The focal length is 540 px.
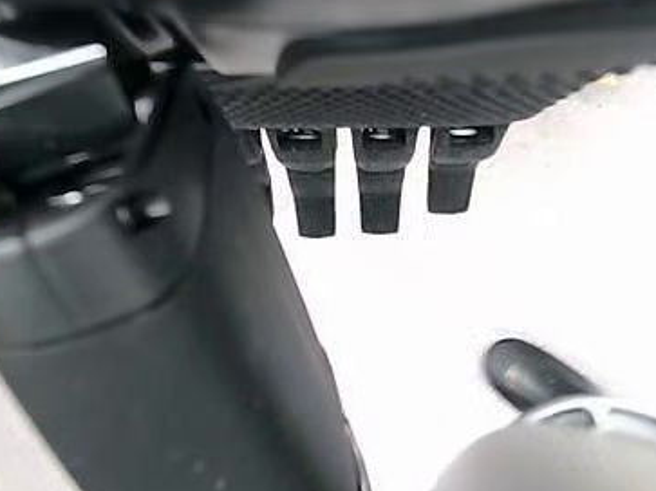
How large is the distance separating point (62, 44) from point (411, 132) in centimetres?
8.2

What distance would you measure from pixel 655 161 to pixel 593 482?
0.465 meters

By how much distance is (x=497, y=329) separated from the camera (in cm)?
56.0

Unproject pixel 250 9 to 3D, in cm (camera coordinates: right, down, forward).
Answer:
(-0.8, -2.3, 5.5)

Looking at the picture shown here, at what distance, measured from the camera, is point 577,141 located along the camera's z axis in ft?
1.878

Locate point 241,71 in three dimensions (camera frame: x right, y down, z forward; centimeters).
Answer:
(-1.1, -2.1, 6.9)

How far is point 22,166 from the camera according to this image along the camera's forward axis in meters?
0.061

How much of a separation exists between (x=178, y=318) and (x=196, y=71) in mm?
30

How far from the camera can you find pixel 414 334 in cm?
57.8

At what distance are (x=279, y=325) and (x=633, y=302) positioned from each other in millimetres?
552

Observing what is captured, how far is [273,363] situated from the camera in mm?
75

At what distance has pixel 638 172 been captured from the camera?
55.3cm

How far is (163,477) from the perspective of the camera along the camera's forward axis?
7.3 cm

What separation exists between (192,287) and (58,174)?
0.063ft

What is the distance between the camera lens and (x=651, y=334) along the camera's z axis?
1.727ft

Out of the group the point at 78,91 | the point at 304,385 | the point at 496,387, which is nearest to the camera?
the point at 78,91

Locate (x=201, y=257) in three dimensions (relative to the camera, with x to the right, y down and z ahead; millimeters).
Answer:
(-15, 1, 64)

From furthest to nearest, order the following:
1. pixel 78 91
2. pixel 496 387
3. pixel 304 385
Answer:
pixel 496 387 → pixel 304 385 → pixel 78 91

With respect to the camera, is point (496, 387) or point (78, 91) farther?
point (496, 387)

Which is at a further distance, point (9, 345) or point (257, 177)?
point (257, 177)

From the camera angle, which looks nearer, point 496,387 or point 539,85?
point 539,85

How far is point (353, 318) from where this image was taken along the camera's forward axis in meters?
0.597
